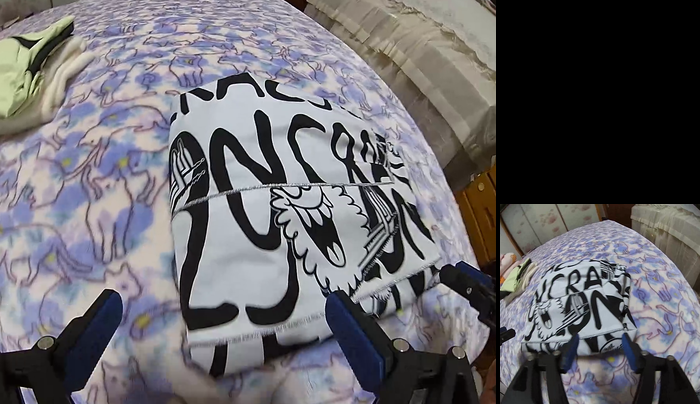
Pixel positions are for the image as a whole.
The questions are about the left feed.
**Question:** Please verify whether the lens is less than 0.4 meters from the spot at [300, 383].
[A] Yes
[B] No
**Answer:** A

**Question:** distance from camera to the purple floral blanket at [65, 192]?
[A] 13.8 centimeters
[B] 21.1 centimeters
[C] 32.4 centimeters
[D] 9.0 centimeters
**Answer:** B

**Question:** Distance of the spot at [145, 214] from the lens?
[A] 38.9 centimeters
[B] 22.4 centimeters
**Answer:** B

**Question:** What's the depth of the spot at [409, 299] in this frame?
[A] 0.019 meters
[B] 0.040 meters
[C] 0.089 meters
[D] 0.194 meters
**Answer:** D

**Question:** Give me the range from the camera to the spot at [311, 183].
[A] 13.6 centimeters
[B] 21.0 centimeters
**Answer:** B

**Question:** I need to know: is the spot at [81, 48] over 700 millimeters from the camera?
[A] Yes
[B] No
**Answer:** B

